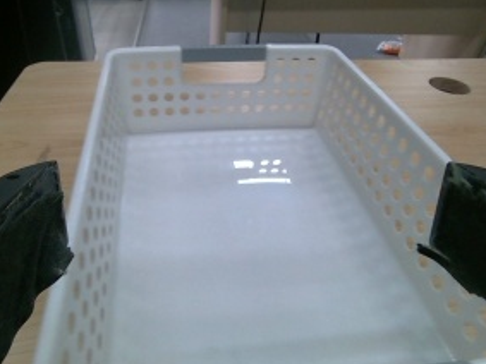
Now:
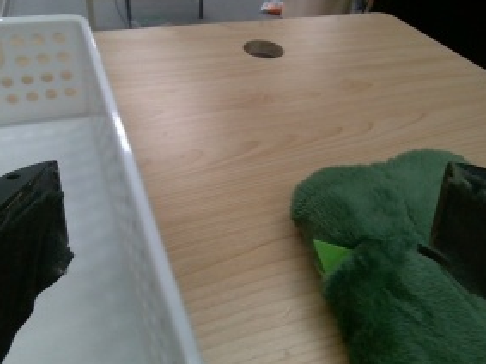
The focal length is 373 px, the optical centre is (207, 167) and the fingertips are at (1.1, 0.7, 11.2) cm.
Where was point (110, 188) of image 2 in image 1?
[363, 187]
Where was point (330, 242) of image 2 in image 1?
out of view
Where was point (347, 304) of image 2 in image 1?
out of view
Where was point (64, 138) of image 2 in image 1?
[299, 143]
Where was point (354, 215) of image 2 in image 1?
out of view
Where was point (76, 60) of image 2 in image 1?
[318, 81]
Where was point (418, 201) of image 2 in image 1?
out of view
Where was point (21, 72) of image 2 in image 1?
[275, 87]
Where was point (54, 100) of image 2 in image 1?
[291, 112]
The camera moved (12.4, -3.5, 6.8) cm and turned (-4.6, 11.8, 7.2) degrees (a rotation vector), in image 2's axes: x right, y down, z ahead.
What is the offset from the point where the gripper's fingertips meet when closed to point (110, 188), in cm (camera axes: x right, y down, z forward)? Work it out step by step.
Same point in image 1: (363, 187)
Lens distortion: small
Corrected for the turn = (363, 187) rotated by (4.6, -11.8, -7.2) degrees = (278, 143)
Shift in x = 278 − 110 = 168 px
Pixels from centre = 278 − 207 = 71 px
Depth = (focal length × move right − pixels from centre × move ahead) / shift = (373 × 12.4 − 71 × 6.8) / 168 = (4625.2 − 482.8) / 168 = 4142.4 / 168 = 24.7 cm
Right of the camera = (x − centre x) × depth / focal length = (110 − 207) × 24.7 / 373 = -6.4 cm
Down from the camera = (y − centre y) × depth / focal length = (188 − 167) × 24.7 / 373 = 1.4 cm
From the fingertips = (right, down, depth) − fingertips = (-6.4, 1.4, 24.7) − (1.1, 0.7, 11.2) = (-7.5, 0.7, 13.5) cm
Between the fingers? no
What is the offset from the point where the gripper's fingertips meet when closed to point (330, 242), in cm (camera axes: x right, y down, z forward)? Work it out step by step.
Same point in image 1: out of view, so can't triangulate
Depth by eye ≈ 20.2 cm
Right of the camera = (x − centre x) × depth / focal length = (330 − 207) × 20.2 / 373 = 6.7 cm
Down from the camera = (y − centre y) × depth / focal length = (242 − 167) × 20.2 / 373 = 4.1 cm
From the fingertips = (right, down, depth) − fingertips = (6.7, 4.1, 20.2) − (1.1, 0.7, 11.2) = (5.6, 3.4, 9.0) cm
Between the fingers? no
